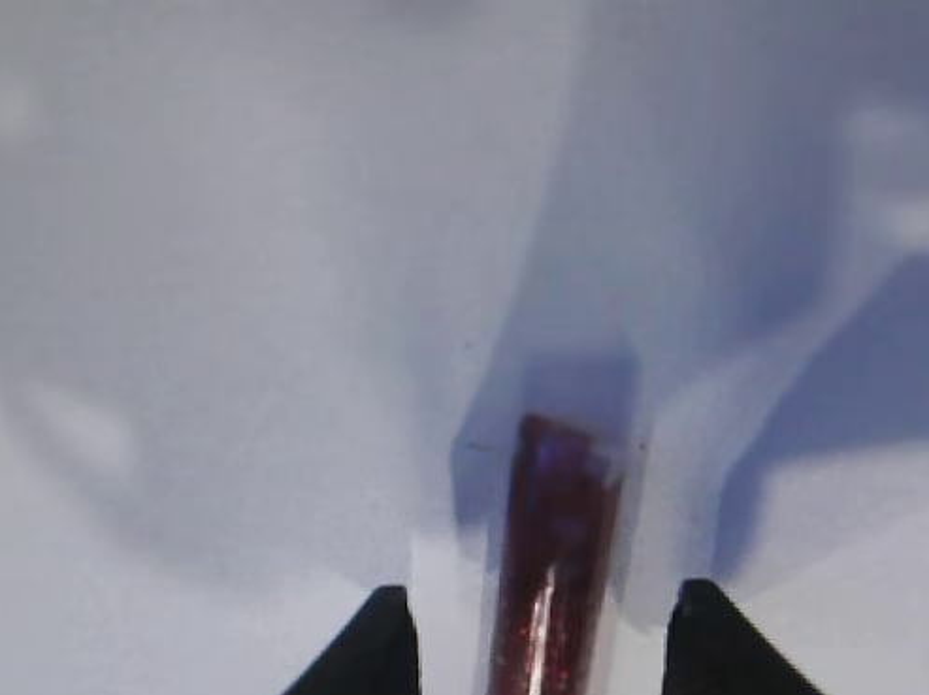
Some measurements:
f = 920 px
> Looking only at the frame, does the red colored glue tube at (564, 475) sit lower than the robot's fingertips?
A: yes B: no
B
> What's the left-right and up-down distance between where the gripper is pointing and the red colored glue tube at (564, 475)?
0.4 cm to the right, 2.0 cm up.
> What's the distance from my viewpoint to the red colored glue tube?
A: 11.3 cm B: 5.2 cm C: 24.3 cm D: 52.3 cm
A
